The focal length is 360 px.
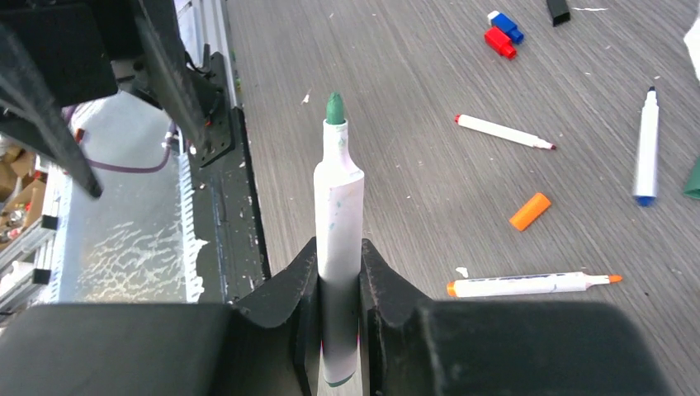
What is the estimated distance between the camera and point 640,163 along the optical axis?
9.44 inches

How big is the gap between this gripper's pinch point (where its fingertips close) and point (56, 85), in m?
0.17

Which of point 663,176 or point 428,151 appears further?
point 428,151

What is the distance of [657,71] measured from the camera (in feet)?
0.83

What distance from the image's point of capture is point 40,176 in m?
2.58

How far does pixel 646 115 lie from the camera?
24.4cm

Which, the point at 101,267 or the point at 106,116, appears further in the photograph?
the point at 106,116

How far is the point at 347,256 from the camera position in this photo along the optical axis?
0.10 meters

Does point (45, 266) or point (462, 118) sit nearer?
point (462, 118)

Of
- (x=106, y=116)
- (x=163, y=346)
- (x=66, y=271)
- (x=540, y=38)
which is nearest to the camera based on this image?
(x=163, y=346)

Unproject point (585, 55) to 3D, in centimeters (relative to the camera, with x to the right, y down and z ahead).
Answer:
(19.2, -11.7, 28.2)

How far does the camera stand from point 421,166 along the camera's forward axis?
13.04 inches

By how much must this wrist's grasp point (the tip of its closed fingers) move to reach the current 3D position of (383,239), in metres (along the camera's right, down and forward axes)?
(0.038, 0.016, 0.181)

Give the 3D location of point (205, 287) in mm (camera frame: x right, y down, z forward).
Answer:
(-170, 104, 433)

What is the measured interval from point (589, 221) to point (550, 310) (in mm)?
264

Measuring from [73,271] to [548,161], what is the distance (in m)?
0.74

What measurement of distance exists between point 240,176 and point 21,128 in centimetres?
29.6

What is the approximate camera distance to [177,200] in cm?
51.6

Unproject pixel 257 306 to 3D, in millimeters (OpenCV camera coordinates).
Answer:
(-19, 23, 79)

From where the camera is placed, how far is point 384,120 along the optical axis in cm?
36.9

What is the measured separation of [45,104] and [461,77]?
31.1 centimetres

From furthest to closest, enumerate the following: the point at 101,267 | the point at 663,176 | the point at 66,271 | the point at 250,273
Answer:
the point at 66,271
the point at 101,267
the point at 250,273
the point at 663,176

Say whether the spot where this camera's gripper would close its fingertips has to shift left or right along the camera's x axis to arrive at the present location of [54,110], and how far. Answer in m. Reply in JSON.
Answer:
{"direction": "left", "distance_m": 0.114}

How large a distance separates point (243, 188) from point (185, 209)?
11.0 cm

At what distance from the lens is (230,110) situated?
20.21 inches

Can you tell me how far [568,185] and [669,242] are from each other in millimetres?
68

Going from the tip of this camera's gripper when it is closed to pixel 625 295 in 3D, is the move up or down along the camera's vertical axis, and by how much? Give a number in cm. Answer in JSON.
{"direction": "down", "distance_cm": 4.2}
